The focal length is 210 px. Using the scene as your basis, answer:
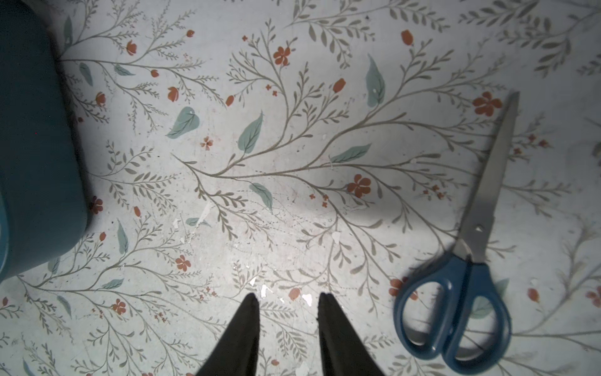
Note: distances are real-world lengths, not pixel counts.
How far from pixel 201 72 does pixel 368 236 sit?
0.590ft

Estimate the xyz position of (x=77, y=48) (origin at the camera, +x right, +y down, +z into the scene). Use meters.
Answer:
(-0.200, -0.119, 0.197)

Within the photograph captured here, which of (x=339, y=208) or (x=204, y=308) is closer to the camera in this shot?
(x=339, y=208)

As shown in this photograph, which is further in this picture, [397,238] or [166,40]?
[166,40]

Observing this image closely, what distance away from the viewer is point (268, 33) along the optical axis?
16.0cm

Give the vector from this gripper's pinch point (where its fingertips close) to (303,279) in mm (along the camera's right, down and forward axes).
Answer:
(9, 20, 72)

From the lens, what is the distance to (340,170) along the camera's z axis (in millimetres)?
156

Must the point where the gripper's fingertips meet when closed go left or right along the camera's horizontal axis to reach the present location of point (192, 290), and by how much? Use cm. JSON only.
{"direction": "left", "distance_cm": 8.9}

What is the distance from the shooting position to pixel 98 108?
0.646 feet

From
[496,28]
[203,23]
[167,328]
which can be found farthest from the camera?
[167,328]

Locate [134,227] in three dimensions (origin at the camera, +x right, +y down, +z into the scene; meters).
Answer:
(-0.147, 0.038, 0.198)

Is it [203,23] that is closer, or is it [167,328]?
[203,23]

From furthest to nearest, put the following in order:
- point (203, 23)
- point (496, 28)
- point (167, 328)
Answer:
point (167, 328)
point (203, 23)
point (496, 28)

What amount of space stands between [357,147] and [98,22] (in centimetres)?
25.3

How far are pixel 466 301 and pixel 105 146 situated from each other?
31.2 cm

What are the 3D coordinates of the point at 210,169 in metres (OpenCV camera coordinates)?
(-0.068, -0.011, 0.177)

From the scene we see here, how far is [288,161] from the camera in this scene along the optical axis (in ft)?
0.54

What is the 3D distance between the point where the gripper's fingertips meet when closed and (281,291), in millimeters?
83

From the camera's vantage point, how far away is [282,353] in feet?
0.58

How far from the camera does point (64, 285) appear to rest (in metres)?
0.22

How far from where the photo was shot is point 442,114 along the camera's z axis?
0.460ft

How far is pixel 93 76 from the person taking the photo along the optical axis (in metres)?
0.20

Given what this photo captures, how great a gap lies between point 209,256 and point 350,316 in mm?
124

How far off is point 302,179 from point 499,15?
0.16m

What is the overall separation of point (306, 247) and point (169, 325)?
15.1cm

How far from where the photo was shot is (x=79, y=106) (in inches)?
7.92

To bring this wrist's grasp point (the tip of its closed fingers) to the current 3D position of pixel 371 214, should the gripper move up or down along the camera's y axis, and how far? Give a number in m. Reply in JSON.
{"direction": "up", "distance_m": 0.030}
